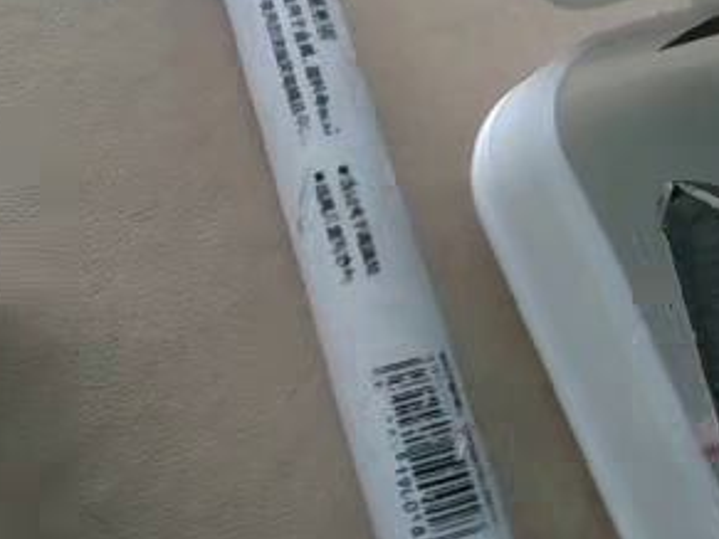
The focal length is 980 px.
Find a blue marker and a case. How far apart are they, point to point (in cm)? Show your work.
Blue marker: at (354, 312), depth ≈ 10.6 cm
Case: at (611, 337), depth ≈ 10.3 cm
Gap across the image ≈ 2.7 cm
Depth gap = 10.6 - 10.3 = 0.3 cm
Distance = √(gap across the image² + depth gap²) = √(2.7² + 0.3²) = 2.7 cm
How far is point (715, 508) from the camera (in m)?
0.10
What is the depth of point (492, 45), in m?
0.14
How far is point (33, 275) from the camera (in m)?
0.11
